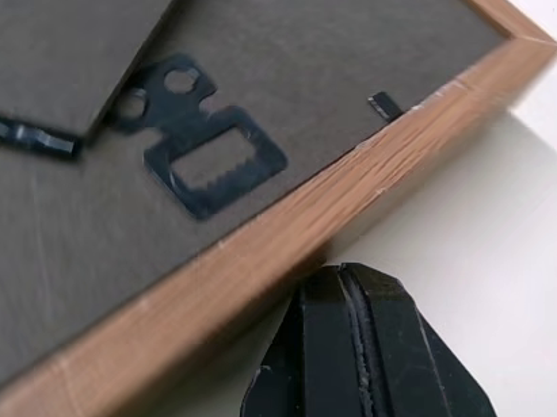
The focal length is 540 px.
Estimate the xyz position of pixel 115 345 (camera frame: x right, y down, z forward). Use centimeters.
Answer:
(-2.1, 1.8, 6.9)

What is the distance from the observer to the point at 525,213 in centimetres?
13.0

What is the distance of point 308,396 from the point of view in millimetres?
61

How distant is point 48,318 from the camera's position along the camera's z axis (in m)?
0.070

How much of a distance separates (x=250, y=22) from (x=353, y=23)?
0.024 meters

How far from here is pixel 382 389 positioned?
0.062 meters

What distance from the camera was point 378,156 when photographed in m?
0.097

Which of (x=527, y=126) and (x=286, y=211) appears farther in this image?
(x=527, y=126)

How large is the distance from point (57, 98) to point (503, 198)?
10.3 centimetres

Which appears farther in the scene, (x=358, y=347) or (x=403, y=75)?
(x=403, y=75)

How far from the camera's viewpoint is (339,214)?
0.088m

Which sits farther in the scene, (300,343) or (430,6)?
(430,6)

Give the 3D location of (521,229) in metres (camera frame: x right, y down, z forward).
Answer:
(0.058, 0.005, 0.127)

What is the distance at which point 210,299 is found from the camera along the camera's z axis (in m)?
0.075

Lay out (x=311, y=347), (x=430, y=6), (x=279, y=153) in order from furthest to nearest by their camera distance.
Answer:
(x=430, y=6), (x=279, y=153), (x=311, y=347)

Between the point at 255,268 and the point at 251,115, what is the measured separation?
0.107 ft

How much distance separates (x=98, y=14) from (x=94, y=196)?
38 millimetres

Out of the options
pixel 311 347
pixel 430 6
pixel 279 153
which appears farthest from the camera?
pixel 430 6

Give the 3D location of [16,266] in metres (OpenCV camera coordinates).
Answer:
(-0.036, 0.008, 0.074)

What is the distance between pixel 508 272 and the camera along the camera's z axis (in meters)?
0.118

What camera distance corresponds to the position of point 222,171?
91 mm

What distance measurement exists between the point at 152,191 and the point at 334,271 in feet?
0.103
